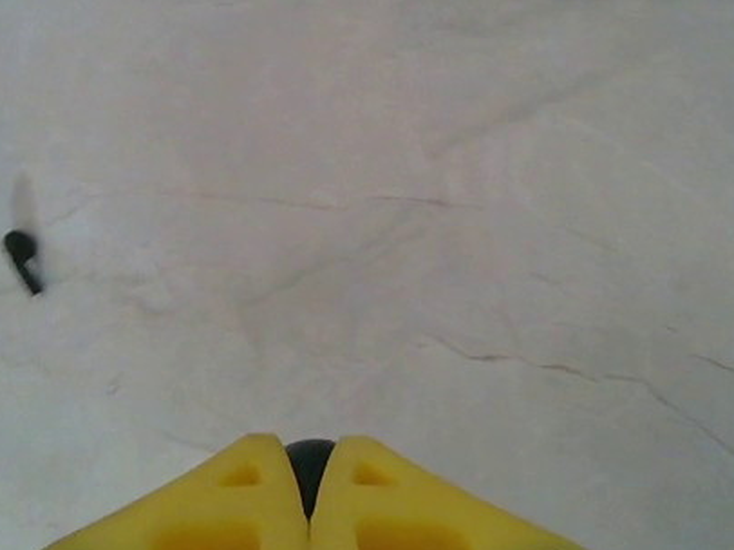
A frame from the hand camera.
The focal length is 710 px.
Tell me which of pixel (677,478) and pixel (165,292) is more distant from the lens. Format: JSON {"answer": "pixel (165,292)"}
Guess how far pixel (284,230) is from the lens. Answer in millimetres. Format: JSON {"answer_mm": 270}
Compute the depth of pixel (525,241) in camera coordinates. Answer in millimetres. Format: JSON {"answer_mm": 238}
Which one is farther, camera-wise: pixel (76,464) or pixel (507,75)? Format: JSON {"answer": "pixel (76,464)"}
Depth to pixel (320,384), please. Answer in millimetres. Format: JSON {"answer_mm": 264}
Please compute the straight-line distance between pixel (284,230) and pixel (677,478). Answer in millimetres. Format: JSON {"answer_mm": 151}
Compute the norm of the vector from pixel (320,384) to pixel (525,241). Answer in millimetres. Format: JSON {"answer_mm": 89}
In the actual world, pixel (76,464) is how far from pixel (165,292)? Answer in millimetres. Format: JSON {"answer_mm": 88}
